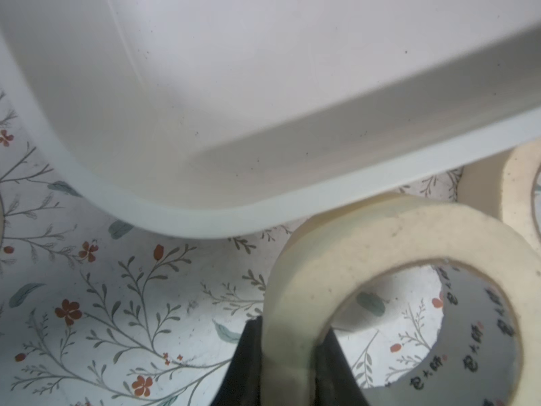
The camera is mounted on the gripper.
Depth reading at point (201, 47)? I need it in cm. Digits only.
16.8
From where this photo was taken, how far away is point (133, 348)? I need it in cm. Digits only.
18.2
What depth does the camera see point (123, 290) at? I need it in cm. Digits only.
18.2
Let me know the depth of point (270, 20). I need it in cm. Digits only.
16.2
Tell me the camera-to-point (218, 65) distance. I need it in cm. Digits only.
16.7
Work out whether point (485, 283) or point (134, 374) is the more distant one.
point (134, 374)
